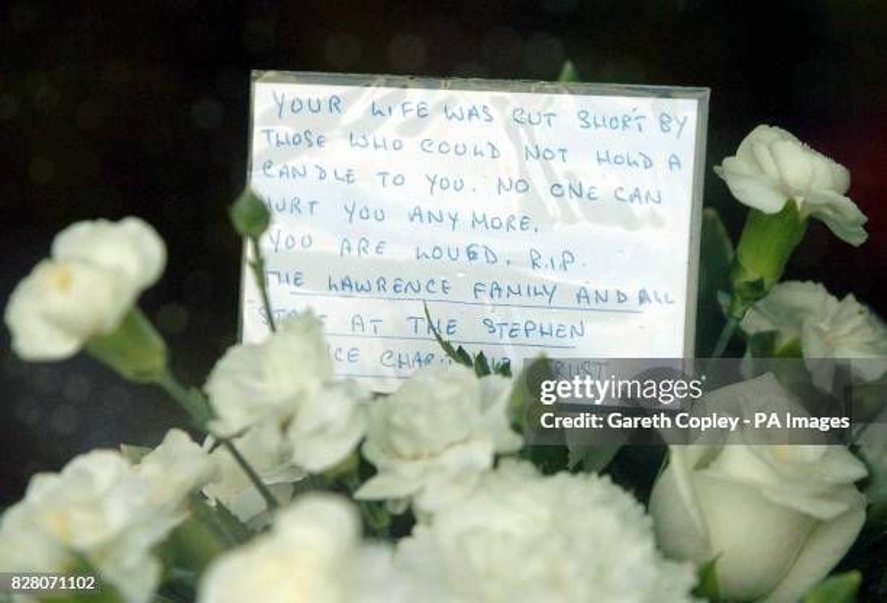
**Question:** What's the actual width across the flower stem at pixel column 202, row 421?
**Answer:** around 0.3 centimeters

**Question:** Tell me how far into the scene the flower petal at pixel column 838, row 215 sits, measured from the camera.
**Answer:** around 40.9 centimeters

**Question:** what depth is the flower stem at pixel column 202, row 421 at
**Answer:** around 34.7 centimeters

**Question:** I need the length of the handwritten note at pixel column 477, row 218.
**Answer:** around 11.8 centimeters

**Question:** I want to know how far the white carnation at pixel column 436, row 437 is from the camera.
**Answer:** around 33.8 centimeters

